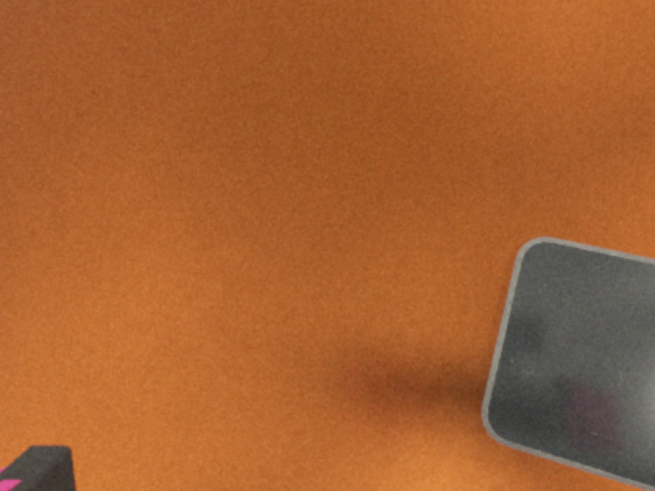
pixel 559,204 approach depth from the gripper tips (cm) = 10.6
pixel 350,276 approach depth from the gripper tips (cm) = 11.2
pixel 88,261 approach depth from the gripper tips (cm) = 13.8
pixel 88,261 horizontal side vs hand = left
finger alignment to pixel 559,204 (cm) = 6.7 to the right / 3.5 up
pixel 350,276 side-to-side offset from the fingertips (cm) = 0.9 to the left
